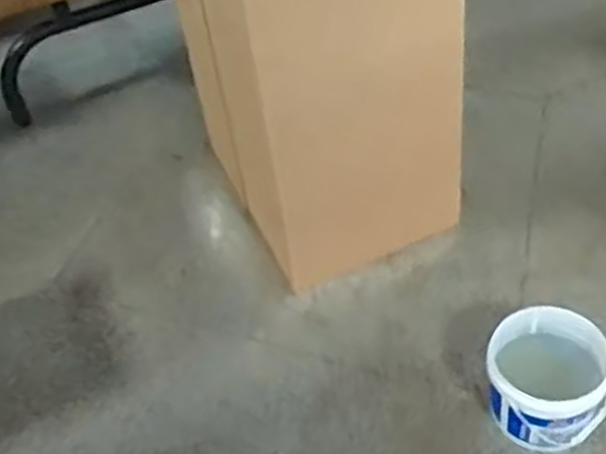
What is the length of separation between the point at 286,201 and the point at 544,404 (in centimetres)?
70.4

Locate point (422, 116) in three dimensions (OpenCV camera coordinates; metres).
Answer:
(0.277, -0.257, 1.866)

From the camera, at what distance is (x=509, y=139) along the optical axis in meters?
2.310

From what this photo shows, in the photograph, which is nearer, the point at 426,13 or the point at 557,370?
the point at 557,370

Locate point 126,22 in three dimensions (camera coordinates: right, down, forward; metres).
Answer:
(-0.564, -0.657, 2.645)

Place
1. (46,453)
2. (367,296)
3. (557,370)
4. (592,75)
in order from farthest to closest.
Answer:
(592,75) > (367,296) > (46,453) > (557,370)

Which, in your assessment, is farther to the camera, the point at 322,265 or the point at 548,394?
the point at 322,265

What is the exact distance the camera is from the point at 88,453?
1.677 m

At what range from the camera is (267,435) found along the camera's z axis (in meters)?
1.673

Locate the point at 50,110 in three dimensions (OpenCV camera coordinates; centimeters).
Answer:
(-79.6, -37.0, 262.8)

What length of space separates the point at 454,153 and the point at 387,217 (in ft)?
0.735

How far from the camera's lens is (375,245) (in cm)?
197.1

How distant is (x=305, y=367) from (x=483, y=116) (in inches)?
40.89

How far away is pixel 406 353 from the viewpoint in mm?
1841

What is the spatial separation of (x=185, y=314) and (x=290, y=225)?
0.338 m

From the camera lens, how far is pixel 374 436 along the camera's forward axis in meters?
1.665

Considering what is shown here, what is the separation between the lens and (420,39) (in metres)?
1.774

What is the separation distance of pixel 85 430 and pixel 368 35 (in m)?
1.020

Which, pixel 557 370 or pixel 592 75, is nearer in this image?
pixel 557 370

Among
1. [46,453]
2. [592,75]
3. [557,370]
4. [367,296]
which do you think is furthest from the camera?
[592,75]

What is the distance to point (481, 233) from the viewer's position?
1.984 meters

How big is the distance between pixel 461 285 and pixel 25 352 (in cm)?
98.7

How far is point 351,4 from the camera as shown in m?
1.678
